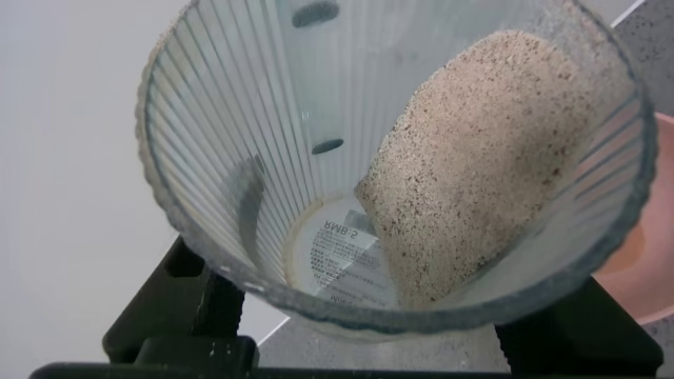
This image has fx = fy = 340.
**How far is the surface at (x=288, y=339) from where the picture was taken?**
Maybe 499 millimeters.

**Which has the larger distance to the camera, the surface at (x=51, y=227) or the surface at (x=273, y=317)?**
The farther one is the surface at (x=273, y=317).

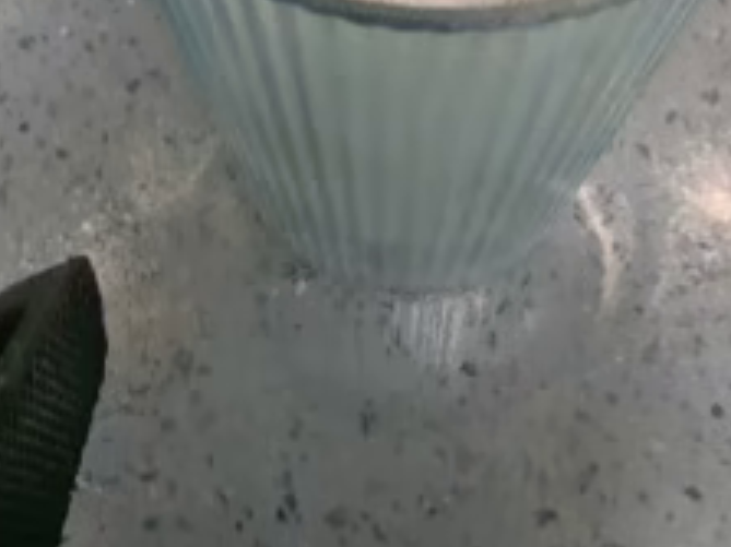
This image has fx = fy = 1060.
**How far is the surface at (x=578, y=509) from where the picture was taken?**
Maybe 194 millimeters.

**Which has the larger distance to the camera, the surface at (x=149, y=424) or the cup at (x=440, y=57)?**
The farther one is the surface at (x=149, y=424).

